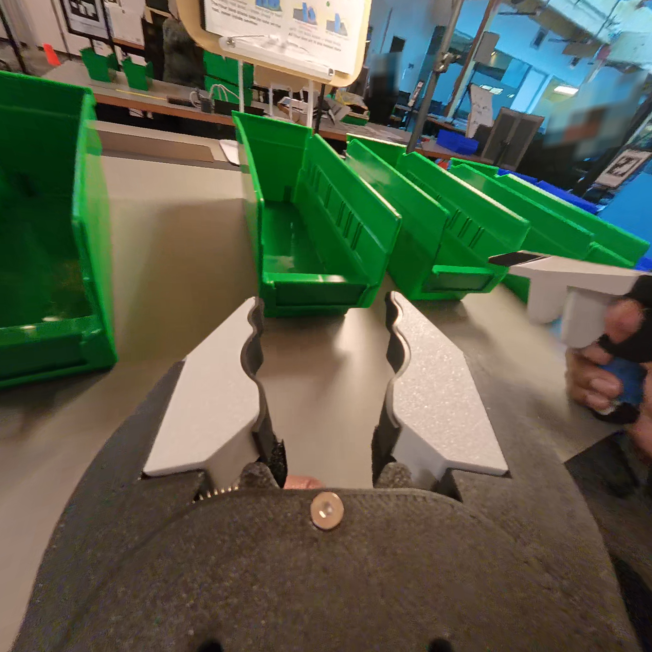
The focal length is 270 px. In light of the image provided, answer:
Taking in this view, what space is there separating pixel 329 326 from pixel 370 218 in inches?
3.96

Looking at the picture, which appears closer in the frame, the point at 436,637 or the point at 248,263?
the point at 436,637

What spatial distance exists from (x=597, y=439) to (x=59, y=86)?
1.876ft

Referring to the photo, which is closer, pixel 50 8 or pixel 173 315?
pixel 173 315

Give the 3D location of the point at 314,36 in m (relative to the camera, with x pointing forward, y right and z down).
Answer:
(0.515, -0.022, -0.544)

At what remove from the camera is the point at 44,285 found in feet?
0.693

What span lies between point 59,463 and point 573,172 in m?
2.769

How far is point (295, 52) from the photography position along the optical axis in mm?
517

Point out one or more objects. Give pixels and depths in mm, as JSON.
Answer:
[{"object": "grey table", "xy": [169, 247], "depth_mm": 284}, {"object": "stand", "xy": [282, 32], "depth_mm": 495}]

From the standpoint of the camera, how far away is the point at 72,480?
0.439 ft

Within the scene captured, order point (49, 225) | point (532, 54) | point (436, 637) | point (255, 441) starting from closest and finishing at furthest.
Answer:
point (436, 637)
point (255, 441)
point (49, 225)
point (532, 54)

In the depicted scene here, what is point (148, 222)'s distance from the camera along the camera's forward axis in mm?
307

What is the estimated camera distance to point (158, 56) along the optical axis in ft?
6.550

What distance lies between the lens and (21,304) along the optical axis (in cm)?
19.5

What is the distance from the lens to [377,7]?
4.931m

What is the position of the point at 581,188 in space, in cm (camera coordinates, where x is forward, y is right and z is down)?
(126.2, 117.9, -63.4)

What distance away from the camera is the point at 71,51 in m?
3.684

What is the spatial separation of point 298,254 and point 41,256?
232 millimetres
